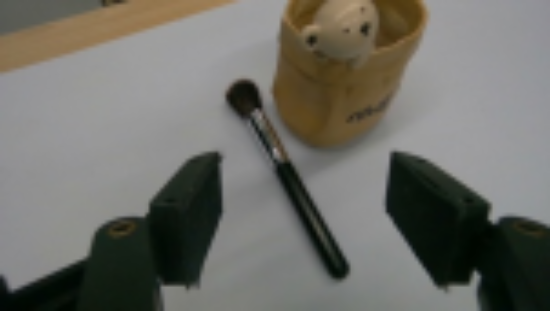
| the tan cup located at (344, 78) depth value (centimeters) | 14.0 |
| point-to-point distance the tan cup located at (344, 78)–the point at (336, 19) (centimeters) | 3.4 |
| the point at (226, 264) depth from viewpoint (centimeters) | 16.0 |
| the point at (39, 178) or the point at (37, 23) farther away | point at (37, 23) |
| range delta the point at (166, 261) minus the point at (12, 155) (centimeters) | -13.0 |
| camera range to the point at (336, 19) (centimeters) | 11.1 |
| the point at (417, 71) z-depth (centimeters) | 23.0 |
